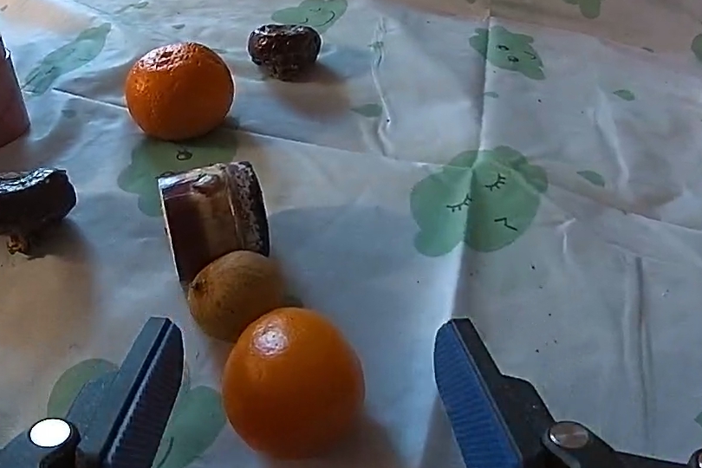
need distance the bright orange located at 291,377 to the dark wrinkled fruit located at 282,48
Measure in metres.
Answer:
0.181 m.
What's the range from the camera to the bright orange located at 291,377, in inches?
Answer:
4.4 in.
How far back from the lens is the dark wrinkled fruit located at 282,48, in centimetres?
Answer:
25.4 cm.
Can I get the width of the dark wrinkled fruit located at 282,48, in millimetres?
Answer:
35 mm.
